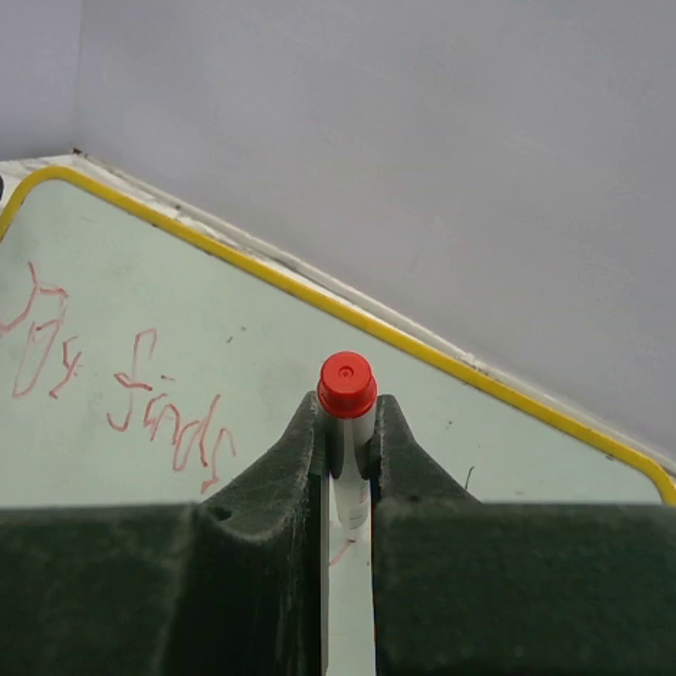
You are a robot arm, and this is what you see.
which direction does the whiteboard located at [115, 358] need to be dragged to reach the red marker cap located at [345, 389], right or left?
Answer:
right
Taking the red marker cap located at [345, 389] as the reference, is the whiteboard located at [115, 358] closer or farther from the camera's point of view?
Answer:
farther
